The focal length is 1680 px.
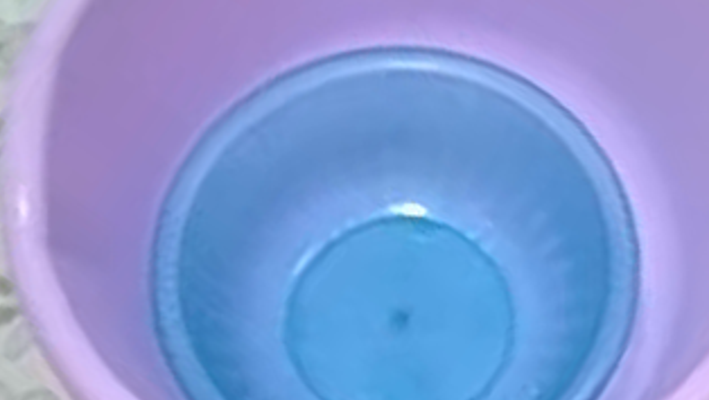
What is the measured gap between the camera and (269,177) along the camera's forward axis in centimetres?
88.8

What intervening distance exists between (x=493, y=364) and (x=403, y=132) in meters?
0.133

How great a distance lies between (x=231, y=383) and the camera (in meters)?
0.831

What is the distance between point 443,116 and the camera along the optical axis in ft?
2.904

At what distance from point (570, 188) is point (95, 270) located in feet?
0.833

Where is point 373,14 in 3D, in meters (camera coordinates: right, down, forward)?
(0.010, -0.093, 0.839)

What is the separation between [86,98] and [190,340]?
0.122m

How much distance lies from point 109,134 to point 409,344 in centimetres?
19.4

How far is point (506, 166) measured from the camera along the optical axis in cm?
87.3

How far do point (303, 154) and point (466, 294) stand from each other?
114mm

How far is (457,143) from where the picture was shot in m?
0.882

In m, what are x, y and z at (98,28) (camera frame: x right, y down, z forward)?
(-0.118, -0.079, 0.774)

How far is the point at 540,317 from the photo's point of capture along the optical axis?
0.855 m

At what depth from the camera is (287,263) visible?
88.0cm

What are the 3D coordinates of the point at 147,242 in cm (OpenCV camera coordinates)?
(-9.6, 2.0, 78.8)

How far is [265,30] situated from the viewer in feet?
2.687

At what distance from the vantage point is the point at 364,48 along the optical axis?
835 mm
